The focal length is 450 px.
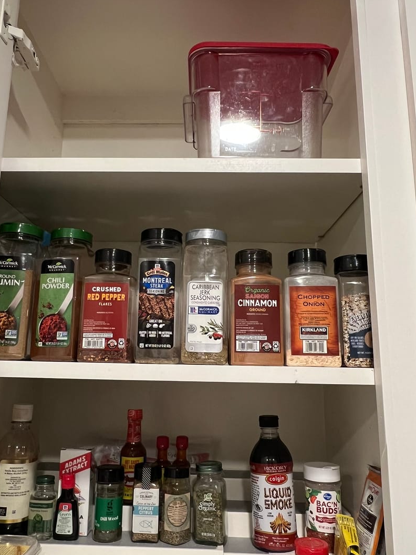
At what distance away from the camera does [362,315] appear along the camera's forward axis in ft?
2.49

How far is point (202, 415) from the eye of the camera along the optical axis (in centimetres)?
113

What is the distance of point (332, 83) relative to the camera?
1.12 meters

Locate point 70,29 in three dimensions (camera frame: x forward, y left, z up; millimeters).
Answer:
(1080, 333, 601)

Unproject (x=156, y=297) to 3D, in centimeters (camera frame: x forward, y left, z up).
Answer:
(79, 9, -4)

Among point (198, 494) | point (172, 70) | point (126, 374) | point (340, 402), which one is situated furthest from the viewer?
point (172, 70)

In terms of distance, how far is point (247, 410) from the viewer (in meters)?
1.14

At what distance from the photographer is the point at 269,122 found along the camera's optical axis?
2.83ft

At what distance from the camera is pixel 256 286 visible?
0.79 metres

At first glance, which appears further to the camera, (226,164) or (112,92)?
(112,92)

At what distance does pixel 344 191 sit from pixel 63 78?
2.78 feet

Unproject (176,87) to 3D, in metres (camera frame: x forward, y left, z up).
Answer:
(1.29, 0.09, 0.55)

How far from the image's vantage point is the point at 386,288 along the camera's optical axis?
27.7 inches

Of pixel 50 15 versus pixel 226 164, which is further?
pixel 50 15

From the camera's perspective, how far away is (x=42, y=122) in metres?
1.12

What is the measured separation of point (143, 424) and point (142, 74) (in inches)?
36.9

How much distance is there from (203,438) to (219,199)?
60 centimetres

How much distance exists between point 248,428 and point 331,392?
0.74ft

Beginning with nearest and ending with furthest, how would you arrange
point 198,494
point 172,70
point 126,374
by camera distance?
point 126,374 → point 198,494 → point 172,70

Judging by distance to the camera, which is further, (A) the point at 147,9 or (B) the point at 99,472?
(A) the point at 147,9

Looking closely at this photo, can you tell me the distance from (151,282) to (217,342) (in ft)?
0.52

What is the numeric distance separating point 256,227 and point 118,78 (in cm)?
59

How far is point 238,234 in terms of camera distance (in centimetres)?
115
